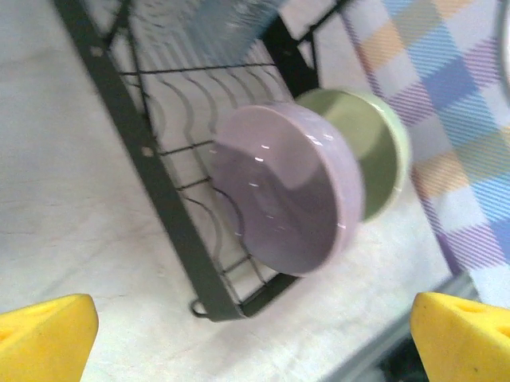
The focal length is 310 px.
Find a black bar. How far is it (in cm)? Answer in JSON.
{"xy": [211, 290], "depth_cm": 24.7}
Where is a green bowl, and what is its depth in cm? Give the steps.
Location: (383, 150)
Edge pixels: (336, 90), (397, 195)
Span in pixels = √((397 − 336)² + (195 − 90)²) = 121 px
Physical span ≈ 11.8 cm
Depth = focal length × physical span / span in pixels = 310 × 11.8 / 121 = 30.2 cm
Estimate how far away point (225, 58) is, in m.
0.39
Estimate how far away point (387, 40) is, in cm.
77.1
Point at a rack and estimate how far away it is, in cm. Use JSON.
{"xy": [165, 95], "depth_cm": 34.8}
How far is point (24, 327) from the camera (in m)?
0.07
